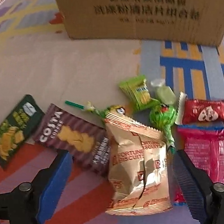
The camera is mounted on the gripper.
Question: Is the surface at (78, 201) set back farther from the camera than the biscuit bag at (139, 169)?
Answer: Yes.

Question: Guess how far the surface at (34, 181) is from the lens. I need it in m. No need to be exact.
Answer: About 0.08 metres.

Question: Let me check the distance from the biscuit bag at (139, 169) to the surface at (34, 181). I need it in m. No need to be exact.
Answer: About 0.07 metres.

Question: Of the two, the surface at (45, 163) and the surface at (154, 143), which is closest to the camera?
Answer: The surface at (154, 143).

